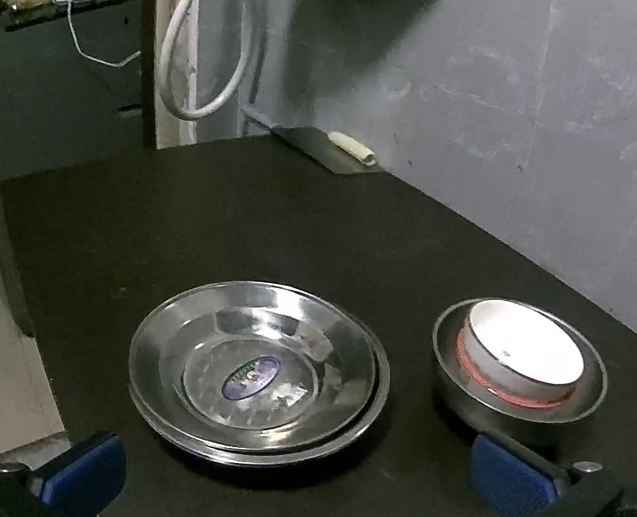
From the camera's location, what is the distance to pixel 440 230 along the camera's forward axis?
591mm

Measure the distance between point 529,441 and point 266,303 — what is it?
0.208m

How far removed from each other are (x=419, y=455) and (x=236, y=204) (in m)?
0.362

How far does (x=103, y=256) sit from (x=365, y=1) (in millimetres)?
483

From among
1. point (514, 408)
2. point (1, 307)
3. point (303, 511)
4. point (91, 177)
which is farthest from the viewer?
point (1, 307)

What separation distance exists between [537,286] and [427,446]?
0.259 m

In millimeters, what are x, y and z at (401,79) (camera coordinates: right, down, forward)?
(107, -232, 666)

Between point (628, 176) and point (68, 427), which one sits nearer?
point (68, 427)

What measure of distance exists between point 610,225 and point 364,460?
34.5cm

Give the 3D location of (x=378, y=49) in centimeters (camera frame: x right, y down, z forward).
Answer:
(8.1, -28.2, 68.4)

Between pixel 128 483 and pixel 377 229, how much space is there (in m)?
0.381

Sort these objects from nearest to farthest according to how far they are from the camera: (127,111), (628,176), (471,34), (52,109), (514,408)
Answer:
(514,408), (628,176), (471,34), (52,109), (127,111)

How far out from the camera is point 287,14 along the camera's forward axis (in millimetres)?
829

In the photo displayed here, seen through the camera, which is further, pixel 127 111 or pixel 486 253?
pixel 127 111

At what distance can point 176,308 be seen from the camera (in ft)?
1.213

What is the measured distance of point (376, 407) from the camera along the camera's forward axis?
1.020ft

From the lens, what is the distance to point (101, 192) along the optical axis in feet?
1.928

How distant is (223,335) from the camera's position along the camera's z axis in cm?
37.7

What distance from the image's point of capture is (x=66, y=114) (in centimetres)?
117.2

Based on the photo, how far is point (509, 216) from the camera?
57.8 cm

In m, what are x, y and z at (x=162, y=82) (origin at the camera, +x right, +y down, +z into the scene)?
(-0.241, -0.280, 0.790)

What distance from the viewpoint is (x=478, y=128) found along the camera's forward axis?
58.7 centimetres
